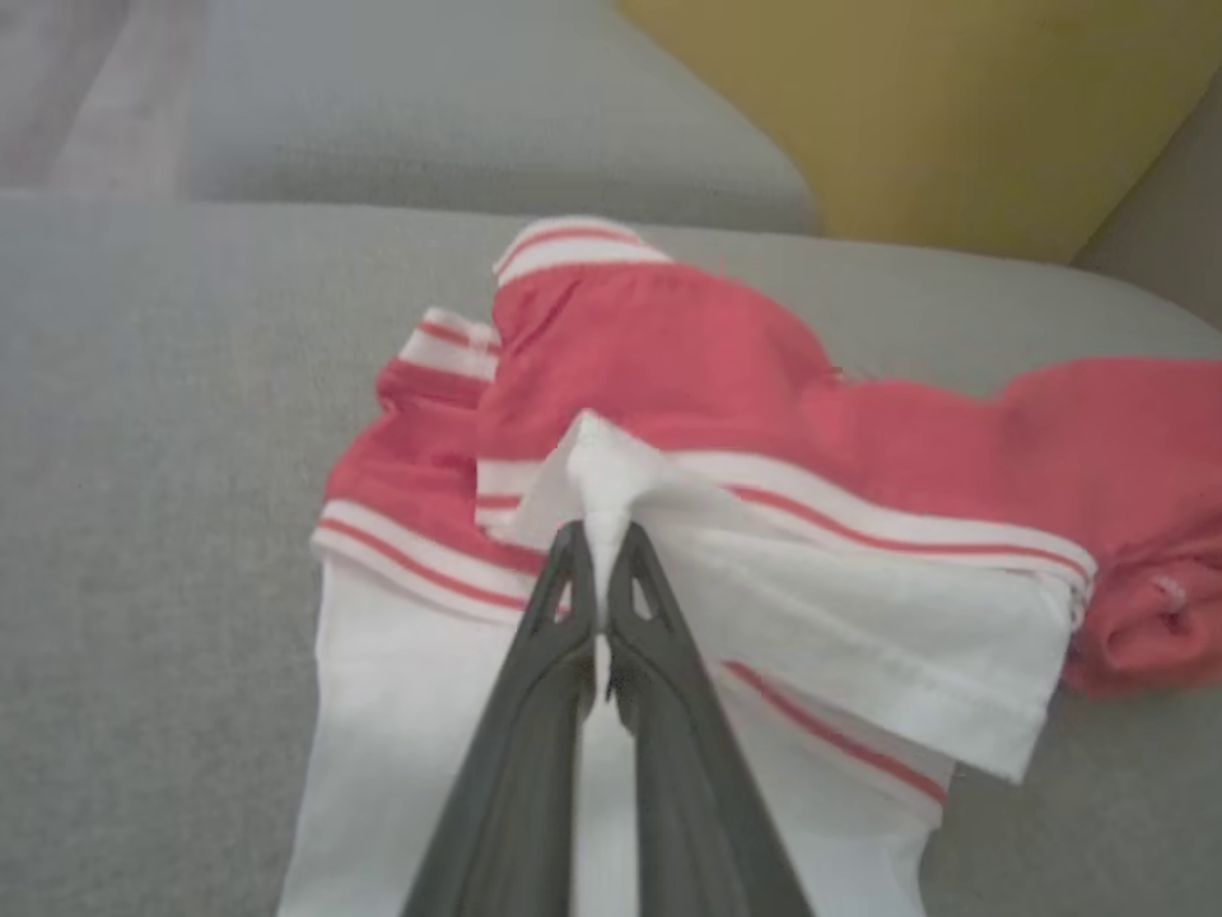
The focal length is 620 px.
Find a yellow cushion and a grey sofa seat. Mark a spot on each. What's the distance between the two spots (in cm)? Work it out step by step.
Yellow cushion: pixel (969, 116), depth ≈ 53.7 cm
Grey sofa seat: pixel (493, 106), depth ≈ 48.8 cm
Gap across the image ≈ 41.3 cm
Depth gap = 53.7 − 48.8 = 4.9 cm
Distance = √(gap across the image² + depth gap²) = √(41.3² + 4.9²) = 41.6 cm
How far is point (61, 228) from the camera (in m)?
0.23
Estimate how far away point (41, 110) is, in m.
1.03
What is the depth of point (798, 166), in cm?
68.4
